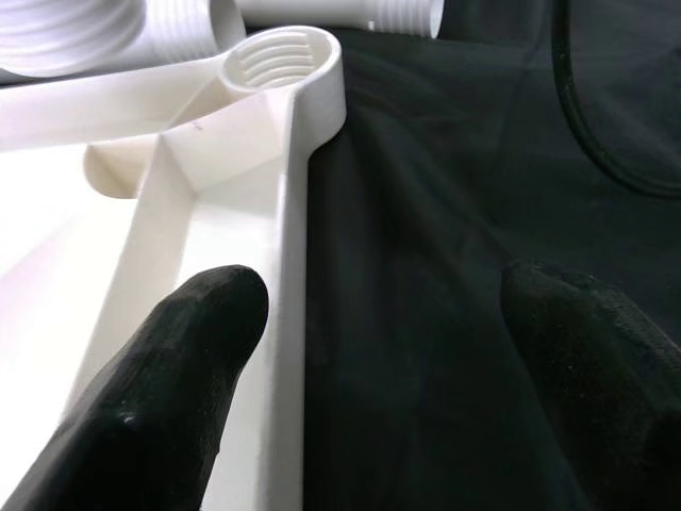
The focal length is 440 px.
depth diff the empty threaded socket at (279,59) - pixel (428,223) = 4.1 centimeters
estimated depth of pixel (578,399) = 7.0 centimeters
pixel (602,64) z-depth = 25.3 centimeters
